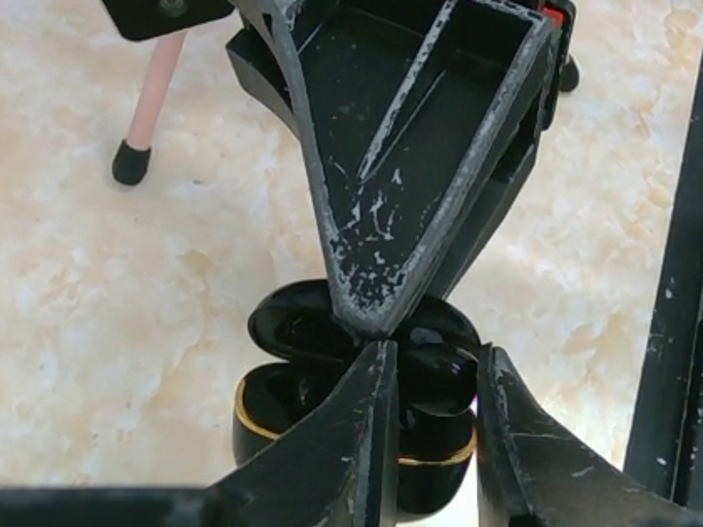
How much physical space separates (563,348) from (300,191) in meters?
0.20

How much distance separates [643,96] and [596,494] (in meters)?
0.54

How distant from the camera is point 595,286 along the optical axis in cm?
46.0

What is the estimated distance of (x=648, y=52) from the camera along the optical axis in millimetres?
571

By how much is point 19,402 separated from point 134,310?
7.4 cm

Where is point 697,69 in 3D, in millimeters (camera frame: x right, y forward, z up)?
(284, 568, 160)

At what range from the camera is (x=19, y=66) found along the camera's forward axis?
0.50m

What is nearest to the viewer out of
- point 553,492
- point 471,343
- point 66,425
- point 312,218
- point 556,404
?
point 553,492

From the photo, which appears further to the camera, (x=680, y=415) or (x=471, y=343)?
(x=680, y=415)

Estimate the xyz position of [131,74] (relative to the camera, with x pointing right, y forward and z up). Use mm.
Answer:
(-146, 507, 127)

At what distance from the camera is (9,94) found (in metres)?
0.49

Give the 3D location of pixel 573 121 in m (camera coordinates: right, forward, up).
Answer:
(0.166, 0.527, 0.106)

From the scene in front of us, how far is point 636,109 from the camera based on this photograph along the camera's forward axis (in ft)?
1.77

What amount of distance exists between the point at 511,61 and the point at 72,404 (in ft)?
1.04

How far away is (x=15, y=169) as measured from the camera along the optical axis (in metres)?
0.46

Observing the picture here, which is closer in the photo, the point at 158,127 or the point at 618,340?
the point at 618,340

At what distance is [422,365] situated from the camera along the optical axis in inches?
5.88

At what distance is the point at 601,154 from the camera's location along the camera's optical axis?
51.4cm

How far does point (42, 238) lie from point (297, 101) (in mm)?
320

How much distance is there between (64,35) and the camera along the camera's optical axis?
1.697 feet

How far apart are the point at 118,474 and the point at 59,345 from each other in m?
0.08

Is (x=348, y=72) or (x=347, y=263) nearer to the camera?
(x=347, y=263)

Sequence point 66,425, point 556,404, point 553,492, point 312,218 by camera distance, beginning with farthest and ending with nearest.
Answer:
point 312,218 → point 556,404 → point 66,425 → point 553,492
